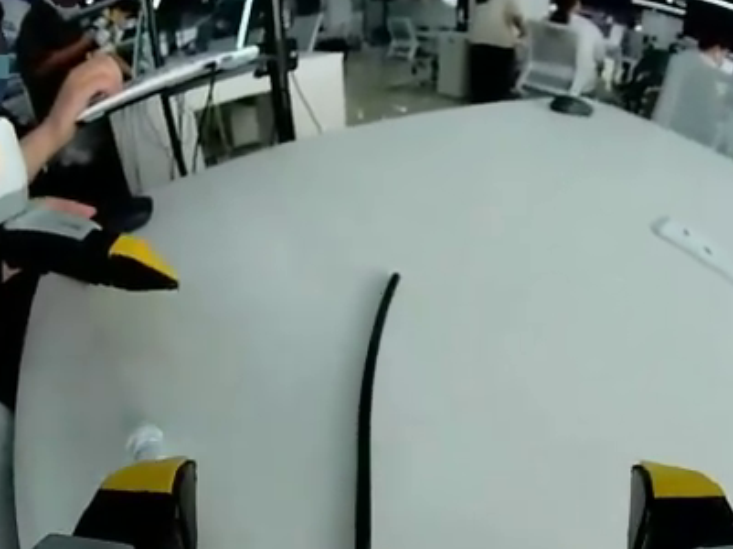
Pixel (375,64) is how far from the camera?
4.21 metres
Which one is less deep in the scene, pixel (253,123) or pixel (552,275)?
pixel (552,275)
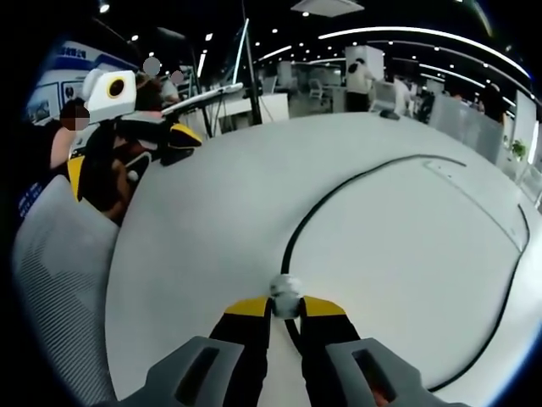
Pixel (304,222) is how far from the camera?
0.19 metres
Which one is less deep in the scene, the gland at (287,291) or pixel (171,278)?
the gland at (287,291)
